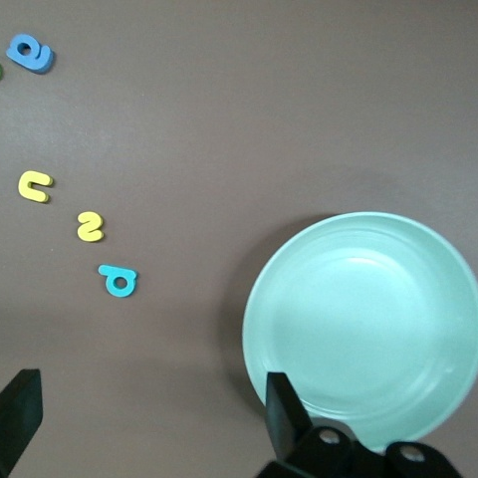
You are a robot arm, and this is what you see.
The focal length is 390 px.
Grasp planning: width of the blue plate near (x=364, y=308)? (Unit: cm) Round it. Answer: 20
